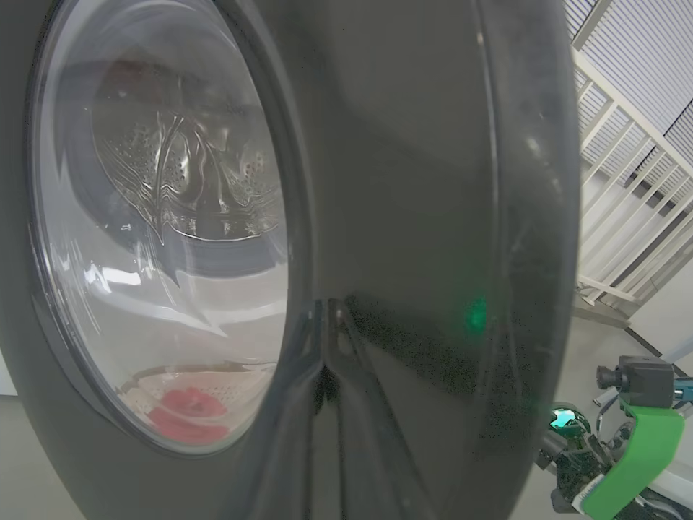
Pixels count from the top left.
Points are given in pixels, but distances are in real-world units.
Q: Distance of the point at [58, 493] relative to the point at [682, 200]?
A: approx. 256 centimeters
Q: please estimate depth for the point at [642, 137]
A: approx. 160 centimeters
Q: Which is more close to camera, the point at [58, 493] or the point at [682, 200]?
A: the point at [58, 493]
